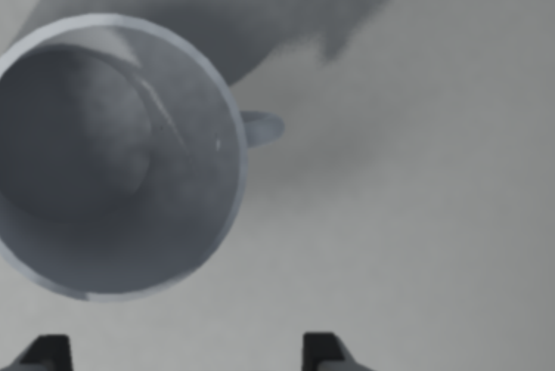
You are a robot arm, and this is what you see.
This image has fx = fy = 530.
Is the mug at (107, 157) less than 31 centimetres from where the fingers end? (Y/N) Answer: Y
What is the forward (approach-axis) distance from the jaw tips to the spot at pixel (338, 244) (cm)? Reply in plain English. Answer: The approach depth from the fingertips to the spot at pixel (338, 244) is about 18.8 centimetres.
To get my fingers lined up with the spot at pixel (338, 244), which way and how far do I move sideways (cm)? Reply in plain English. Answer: Measured sideways from the fingers, the position of the spot at pixel (338, 244) is 8.8 centimetres to the right.
